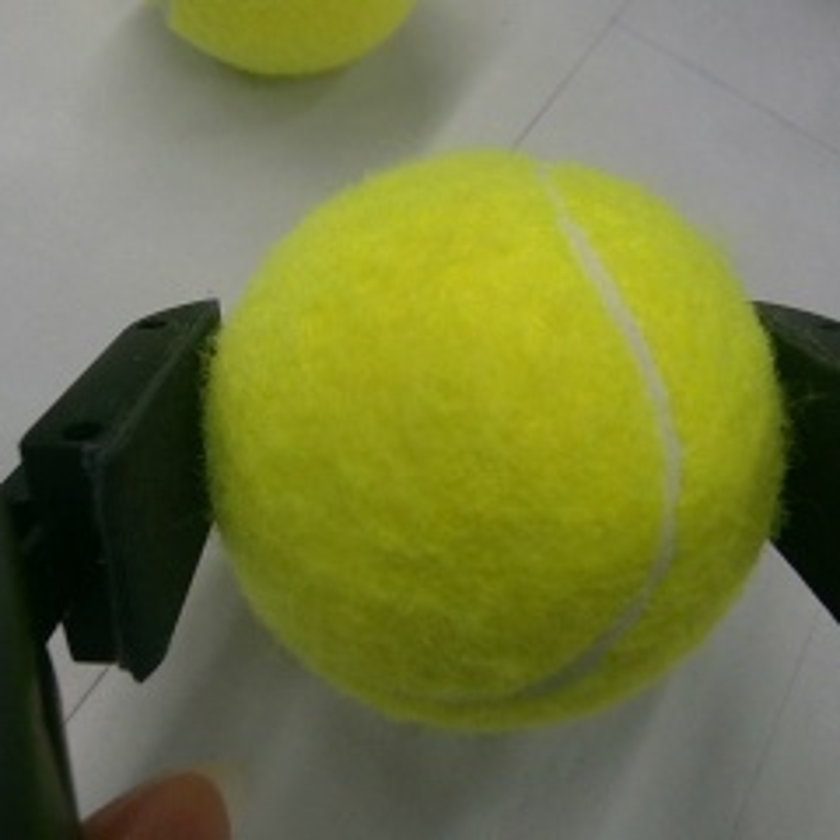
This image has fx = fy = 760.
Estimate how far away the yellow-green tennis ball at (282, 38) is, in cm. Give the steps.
Physical size ≈ 3.6 cm
Edges: (183, 38), (386, 38)
Apparent size = 386 − 183 = 203 px
Distance from the camera = focal length × physical size / apparent size = 760 × 3.6 / 203 = 13.5 cm
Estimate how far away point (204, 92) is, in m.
0.152
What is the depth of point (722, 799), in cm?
11.6
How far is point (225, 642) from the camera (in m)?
0.113
